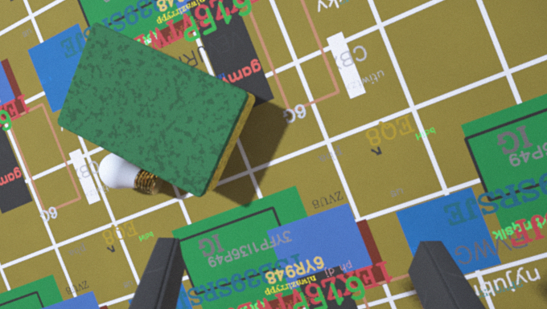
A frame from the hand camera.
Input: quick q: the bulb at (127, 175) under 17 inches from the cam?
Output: Yes
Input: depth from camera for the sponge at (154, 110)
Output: 7.9 inches
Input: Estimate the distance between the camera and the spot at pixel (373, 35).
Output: 8.3 inches
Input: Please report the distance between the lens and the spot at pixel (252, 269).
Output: 9.1 inches
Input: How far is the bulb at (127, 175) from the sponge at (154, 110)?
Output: 1.9 inches
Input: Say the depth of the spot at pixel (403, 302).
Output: 8.7 inches
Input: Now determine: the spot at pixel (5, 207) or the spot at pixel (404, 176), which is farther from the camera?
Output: The spot at pixel (5, 207)
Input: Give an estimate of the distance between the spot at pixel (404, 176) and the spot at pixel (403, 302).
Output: 3.2 inches
